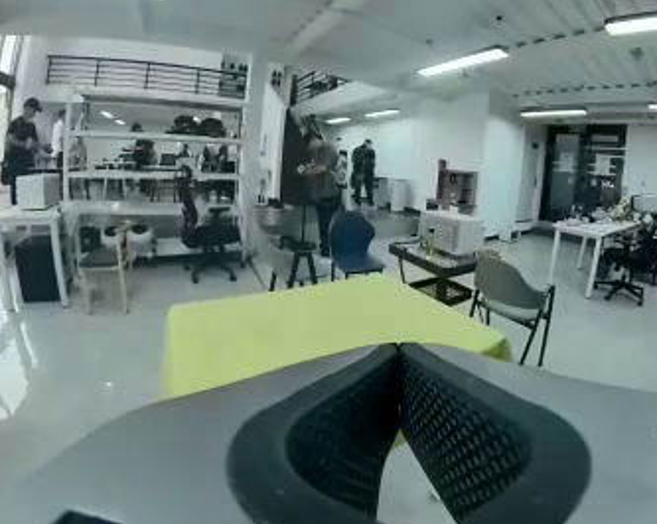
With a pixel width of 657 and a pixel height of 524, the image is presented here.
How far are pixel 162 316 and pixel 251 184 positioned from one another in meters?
2.323

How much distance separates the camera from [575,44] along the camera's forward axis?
2.251 metres

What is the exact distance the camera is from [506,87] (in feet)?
15.128

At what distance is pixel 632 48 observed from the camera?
6.303 feet

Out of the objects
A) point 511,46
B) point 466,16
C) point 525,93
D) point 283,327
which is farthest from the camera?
point 525,93

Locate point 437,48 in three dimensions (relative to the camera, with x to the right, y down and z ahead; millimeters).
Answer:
(1521, -3181, 3540)

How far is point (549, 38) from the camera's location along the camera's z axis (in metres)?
2.450

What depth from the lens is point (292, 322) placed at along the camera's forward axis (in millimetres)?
1008

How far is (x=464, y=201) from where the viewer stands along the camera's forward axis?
19.049 ft

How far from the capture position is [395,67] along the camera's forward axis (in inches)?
184.38

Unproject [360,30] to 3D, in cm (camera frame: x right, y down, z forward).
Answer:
(30.5, -313.6, 333.3)

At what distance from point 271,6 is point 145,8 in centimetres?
164.3

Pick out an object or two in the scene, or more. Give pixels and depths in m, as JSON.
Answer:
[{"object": "tablecloth", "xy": [279, 327], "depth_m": 0.972}]

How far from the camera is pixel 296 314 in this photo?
1.065 metres

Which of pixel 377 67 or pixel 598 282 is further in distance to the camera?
pixel 377 67

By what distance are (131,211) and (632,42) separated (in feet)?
21.521

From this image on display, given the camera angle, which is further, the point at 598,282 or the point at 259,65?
the point at 259,65

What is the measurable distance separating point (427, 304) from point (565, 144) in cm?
710.2
